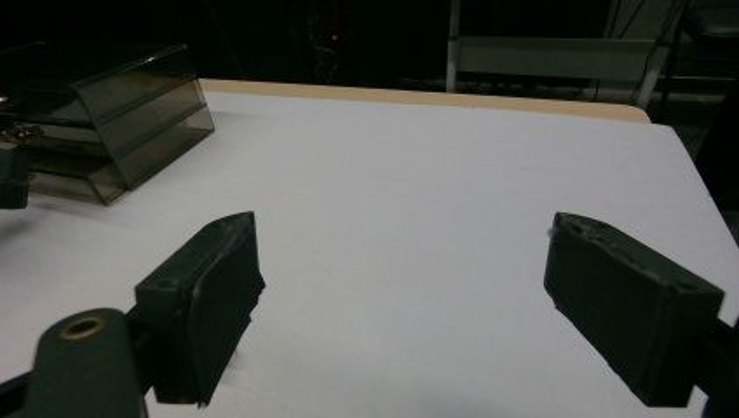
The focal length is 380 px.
camera to the spot at (638, 145) distance pls
I need it in inches. A rough figure will do. Answer in a sentence. Answer: Looking through the camera, the spot at (638, 145) is about 14 inches away.
Does the camera see the spot at (406, 195) from a shorter distance than the spot at (584, 251)? Reply YES or NO. Answer: NO
Depth check: which is nearer the camera, the spot at (478, 121) or the spot at (337, 79)? Answer in a sentence. Answer: Of the two, the spot at (478, 121) and the spot at (337, 79), the one nearest the camera is the spot at (478, 121).
Okay, the spot at (272, 131) versus the spot at (429, 241): which one's closer to the camera? Answer in a sentence. Answer: Of the spot at (272, 131) and the spot at (429, 241), the shallower in depth is the spot at (429, 241).
What distance separates the spot at (638, 145) from the spot at (478, 121) (inches)? A rough figure will do. Answer in a sentence. Answer: The straight-line distance between the spot at (638, 145) and the spot at (478, 121) is 6 inches.
